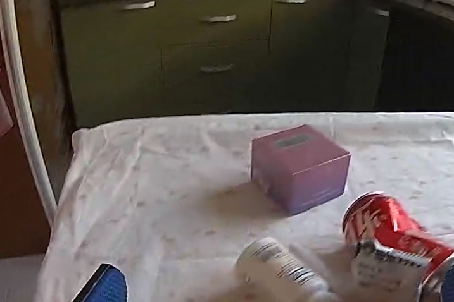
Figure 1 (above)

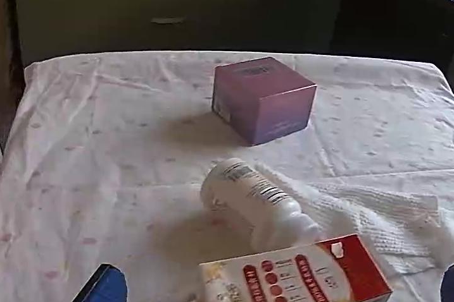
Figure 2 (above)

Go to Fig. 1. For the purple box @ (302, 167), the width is 109 mm.
